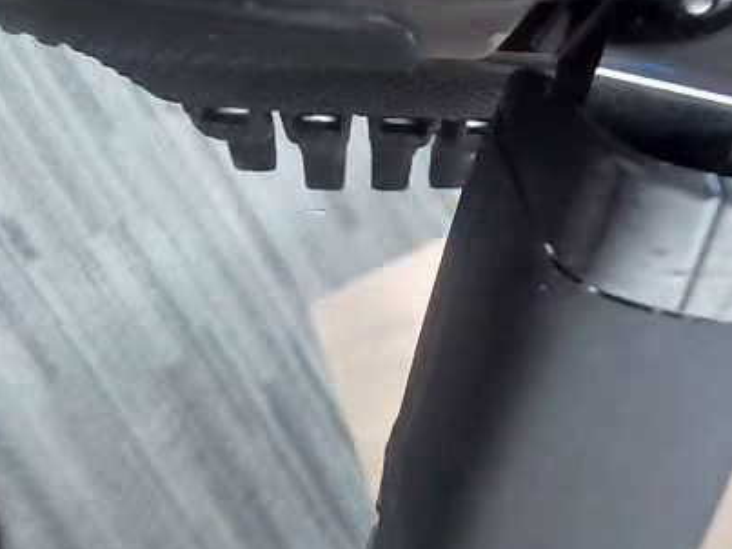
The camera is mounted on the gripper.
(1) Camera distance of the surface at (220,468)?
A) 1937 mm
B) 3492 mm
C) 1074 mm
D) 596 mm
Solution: D) 596 mm
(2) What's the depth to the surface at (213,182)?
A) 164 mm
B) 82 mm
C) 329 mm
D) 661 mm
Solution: D) 661 mm
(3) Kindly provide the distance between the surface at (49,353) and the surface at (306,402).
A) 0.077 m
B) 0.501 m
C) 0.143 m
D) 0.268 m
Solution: D) 0.268 m
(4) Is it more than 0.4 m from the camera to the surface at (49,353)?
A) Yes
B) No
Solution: A) Yes
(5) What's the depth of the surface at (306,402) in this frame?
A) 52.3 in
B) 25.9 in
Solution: B) 25.9 in
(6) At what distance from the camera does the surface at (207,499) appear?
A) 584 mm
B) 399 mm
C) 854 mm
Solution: A) 584 mm
